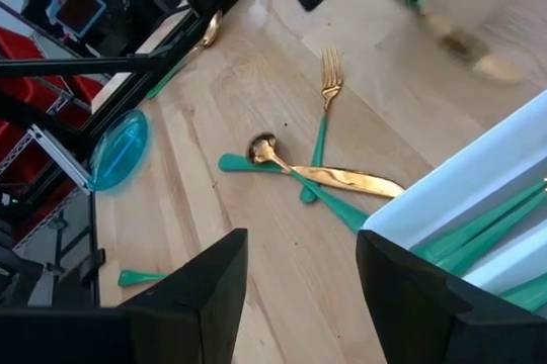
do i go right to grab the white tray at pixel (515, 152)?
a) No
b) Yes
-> b)
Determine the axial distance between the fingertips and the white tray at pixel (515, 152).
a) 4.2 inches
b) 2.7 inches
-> a)
